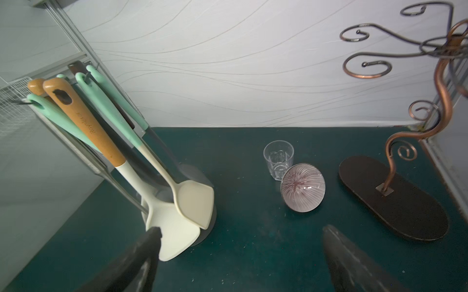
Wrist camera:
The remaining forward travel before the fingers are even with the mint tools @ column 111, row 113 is 15.4 cm.
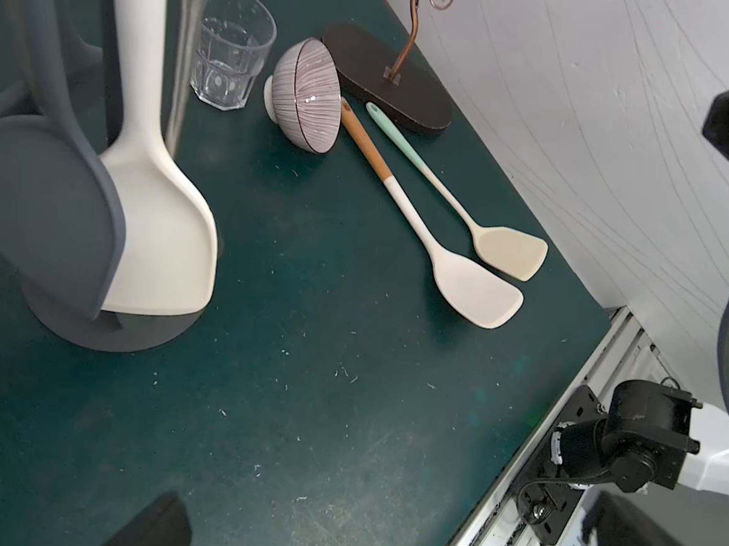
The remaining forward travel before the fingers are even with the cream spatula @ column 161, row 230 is 16.2 cm.
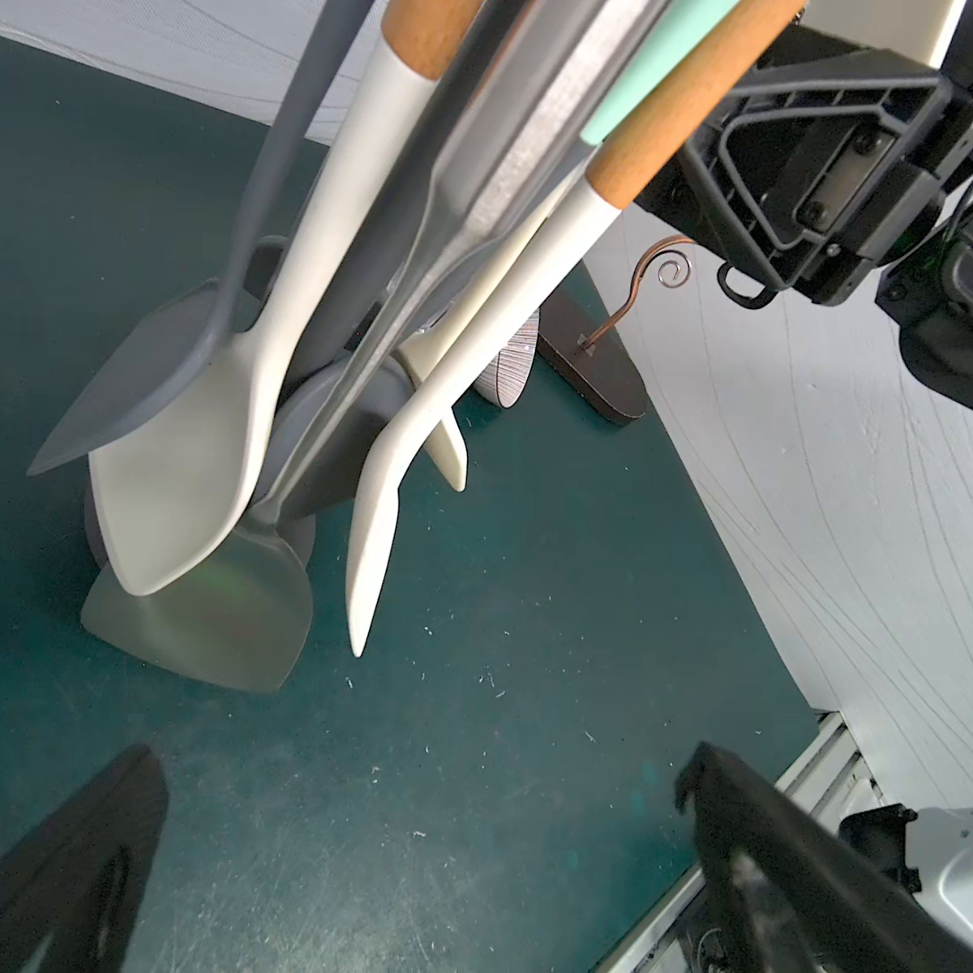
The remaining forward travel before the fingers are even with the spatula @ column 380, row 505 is 9.0 cm.
